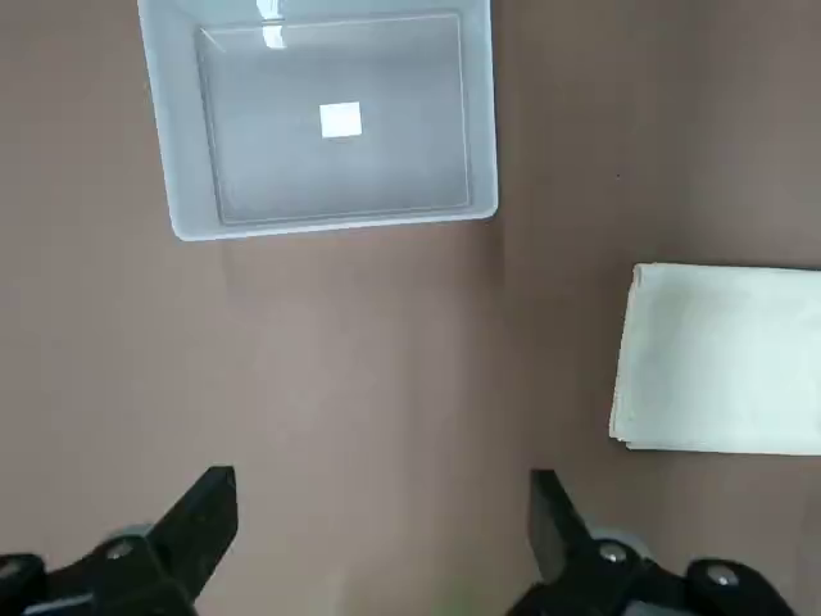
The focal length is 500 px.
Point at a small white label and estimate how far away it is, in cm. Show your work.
Location: (340, 118)
Endpoints: (320, 121), (361, 118)
Apparent size = sqrt((361 - 320)^2 + (121 - 118)^2) = 41 px
Physical size ≈ 4.7 cm
Distance = focal length * physical size / apparent size = 500 * 4.7 / 41 = 57.3 cm
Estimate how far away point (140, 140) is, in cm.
56.6
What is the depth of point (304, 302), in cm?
60.4
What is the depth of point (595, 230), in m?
0.597
